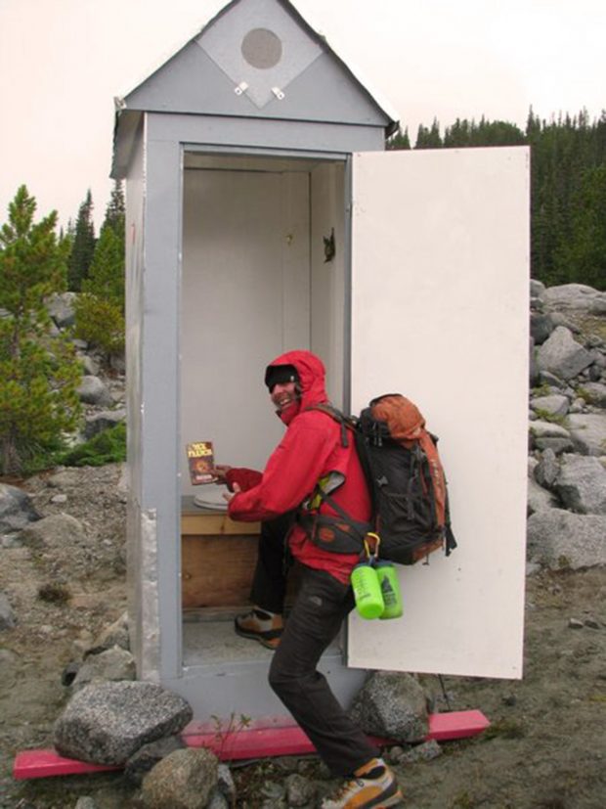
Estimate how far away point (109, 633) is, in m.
6.090
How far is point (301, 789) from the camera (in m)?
4.273
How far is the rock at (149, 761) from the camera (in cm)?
425.0
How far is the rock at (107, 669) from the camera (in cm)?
541.4
